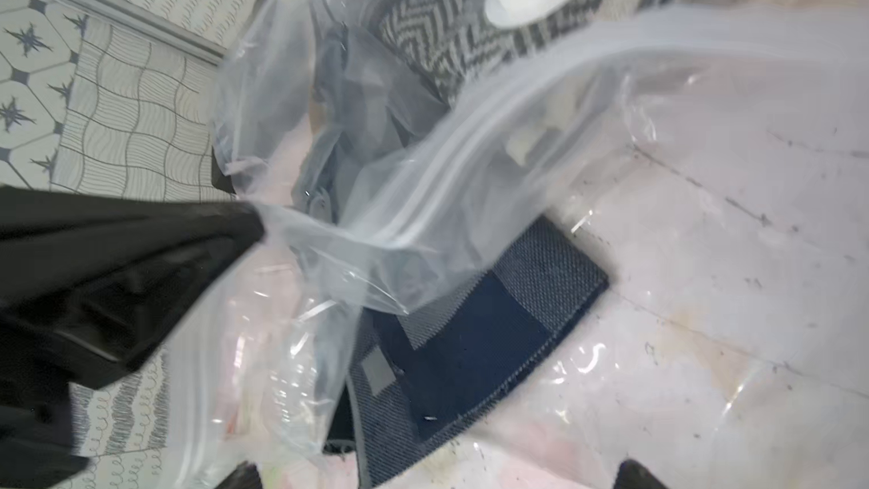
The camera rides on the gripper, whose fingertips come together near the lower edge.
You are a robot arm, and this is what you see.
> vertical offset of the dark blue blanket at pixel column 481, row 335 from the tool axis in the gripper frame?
54 mm down
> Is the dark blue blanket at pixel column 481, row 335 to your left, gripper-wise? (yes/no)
no
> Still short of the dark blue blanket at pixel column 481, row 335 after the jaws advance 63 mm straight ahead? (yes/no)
yes
